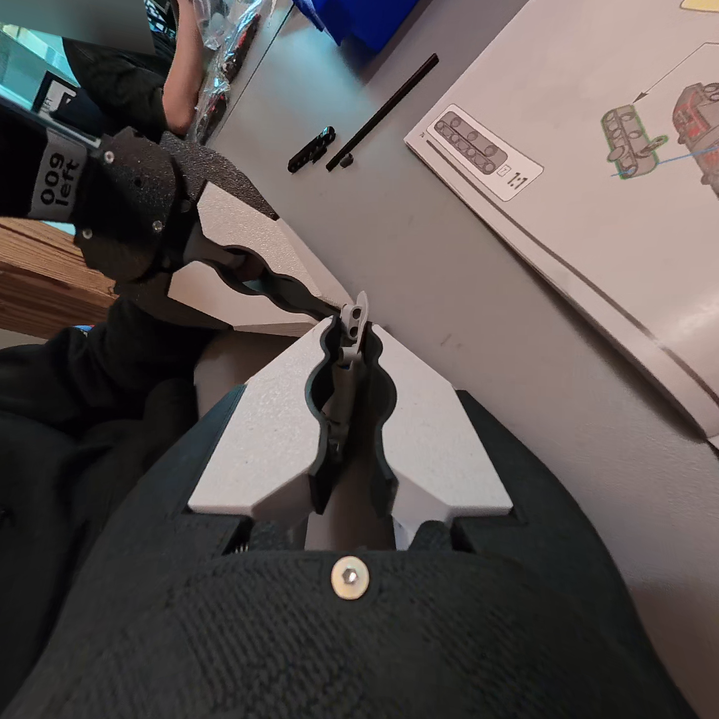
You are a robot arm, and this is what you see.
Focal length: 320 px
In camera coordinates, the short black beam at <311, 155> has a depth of 26.3 centimetres.
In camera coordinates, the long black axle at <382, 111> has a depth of 21.5 centimetres.
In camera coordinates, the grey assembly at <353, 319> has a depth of 13.7 centimetres.
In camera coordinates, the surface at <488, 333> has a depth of 12.7 centimetres.
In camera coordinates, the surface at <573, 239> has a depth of 10.6 centimetres.
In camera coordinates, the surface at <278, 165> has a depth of 31.6 centimetres.
